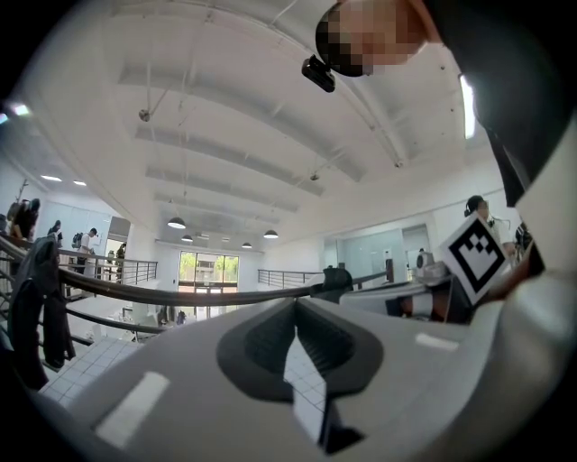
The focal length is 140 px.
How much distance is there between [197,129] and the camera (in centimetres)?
200.5

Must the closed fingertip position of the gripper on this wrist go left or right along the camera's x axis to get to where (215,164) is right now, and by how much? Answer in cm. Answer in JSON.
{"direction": "left", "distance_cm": 193.4}

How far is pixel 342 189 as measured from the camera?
3944 millimetres

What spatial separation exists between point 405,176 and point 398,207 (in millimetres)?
786

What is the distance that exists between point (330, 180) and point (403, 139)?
2.152 meters

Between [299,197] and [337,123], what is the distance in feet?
9.115

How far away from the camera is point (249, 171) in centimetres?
334.9

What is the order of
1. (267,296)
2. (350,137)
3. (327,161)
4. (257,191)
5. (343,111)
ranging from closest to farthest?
(267,296), (343,111), (350,137), (327,161), (257,191)

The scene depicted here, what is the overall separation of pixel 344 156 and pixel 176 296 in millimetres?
3650

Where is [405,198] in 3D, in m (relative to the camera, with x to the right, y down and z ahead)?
(2.572, -0.753, 2.517)

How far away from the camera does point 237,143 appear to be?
253.8cm

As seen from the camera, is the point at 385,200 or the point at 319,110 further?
the point at 385,200

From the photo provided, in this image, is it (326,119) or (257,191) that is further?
(257,191)

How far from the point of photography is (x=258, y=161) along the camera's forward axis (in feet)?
10.387

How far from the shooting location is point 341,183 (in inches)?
152.01

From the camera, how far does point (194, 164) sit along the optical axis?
111.51 inches

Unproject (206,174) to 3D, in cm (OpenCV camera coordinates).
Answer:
(-234.3, -156.9, 325.7)

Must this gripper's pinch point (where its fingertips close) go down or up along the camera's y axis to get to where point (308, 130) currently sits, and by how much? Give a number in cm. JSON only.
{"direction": "up", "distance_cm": 199.5}

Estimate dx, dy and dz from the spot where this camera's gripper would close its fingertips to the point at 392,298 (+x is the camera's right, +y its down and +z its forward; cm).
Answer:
(9.3, 1.4, 0.0)

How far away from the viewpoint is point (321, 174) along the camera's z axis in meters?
3.518

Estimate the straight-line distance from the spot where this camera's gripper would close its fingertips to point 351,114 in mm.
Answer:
2837

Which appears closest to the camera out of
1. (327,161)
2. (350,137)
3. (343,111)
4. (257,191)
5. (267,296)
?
(267,296)

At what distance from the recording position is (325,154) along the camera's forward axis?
2738 mm

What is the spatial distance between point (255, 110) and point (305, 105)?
813mm

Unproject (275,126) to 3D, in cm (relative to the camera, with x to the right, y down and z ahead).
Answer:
(-28.1, -181.2, 201.3)

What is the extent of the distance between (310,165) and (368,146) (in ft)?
4.710

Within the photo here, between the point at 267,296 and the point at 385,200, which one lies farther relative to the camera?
the point at 385,200
